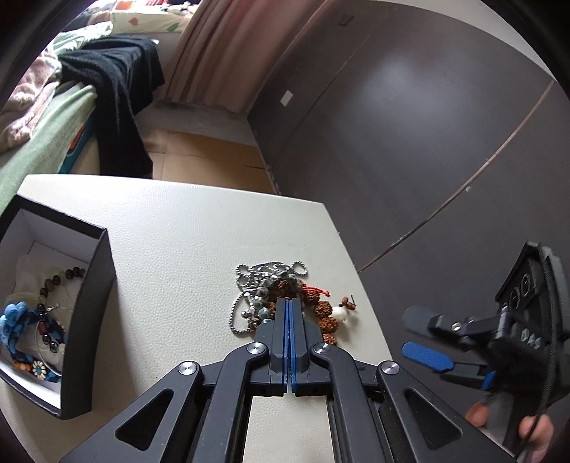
Question: In terms of distance to the camera, which is greater: the surface at 316,100 or the surface at 311,399?
Answer: surface at 316,100

Question: Does the gap between the lens and the surface at 253,223 exceed 12 inches? True or false?
Answer: False

Question: Tell me whether the surface at 190,419 is closer to the camera than the surface at 210,284. True or false?
Answer: True

